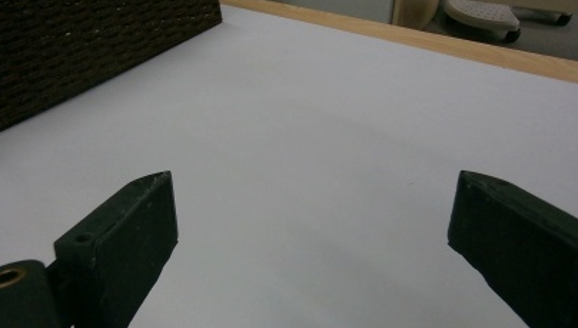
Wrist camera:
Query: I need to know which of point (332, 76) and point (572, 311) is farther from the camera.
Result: Point (332, 76).
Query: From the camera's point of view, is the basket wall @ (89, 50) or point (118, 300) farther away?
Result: The basket wall @ (89, 50).
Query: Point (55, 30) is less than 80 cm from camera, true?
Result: Yes.
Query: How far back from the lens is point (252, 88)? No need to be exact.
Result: 38 cm.
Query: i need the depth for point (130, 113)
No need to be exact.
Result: 36 cm.
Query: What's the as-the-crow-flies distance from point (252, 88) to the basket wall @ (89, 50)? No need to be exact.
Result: 21 cm.
